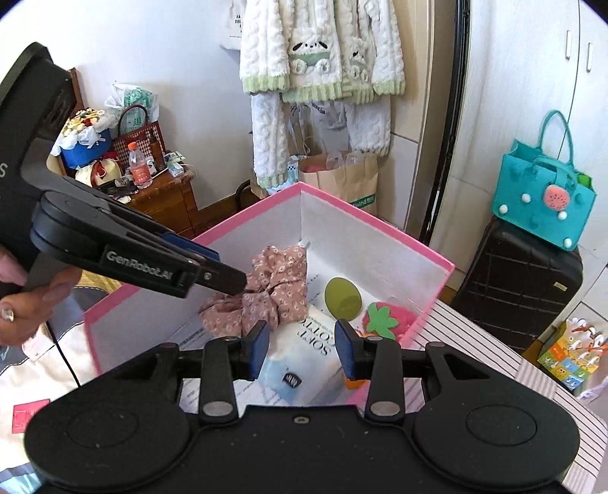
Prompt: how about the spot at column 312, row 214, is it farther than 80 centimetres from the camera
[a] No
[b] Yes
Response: a

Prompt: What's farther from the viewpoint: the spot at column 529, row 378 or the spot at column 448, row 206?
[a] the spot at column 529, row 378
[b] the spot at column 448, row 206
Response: b

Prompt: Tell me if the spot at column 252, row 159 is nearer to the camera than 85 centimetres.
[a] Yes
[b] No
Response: b

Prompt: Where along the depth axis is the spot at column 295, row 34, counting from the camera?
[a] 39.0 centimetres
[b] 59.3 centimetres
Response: b

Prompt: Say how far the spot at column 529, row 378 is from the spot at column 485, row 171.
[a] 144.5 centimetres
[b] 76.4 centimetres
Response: b

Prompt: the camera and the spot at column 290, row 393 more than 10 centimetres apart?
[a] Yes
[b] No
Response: a

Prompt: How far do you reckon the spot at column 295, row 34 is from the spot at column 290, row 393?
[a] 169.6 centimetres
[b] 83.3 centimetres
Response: b

